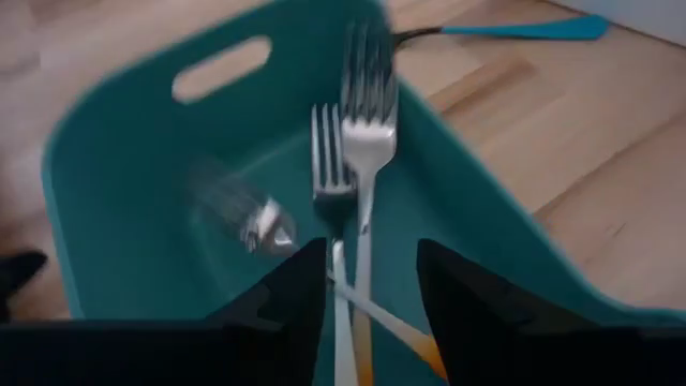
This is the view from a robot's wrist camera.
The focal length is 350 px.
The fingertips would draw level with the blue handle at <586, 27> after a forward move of 16 cm.
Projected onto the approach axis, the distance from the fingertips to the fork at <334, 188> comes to 6 cm.
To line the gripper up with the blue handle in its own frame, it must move 8 cm up.
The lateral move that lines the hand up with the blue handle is 15 cm to the right.
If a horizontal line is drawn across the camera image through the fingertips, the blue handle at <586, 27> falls above it.
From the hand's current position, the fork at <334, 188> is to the left.
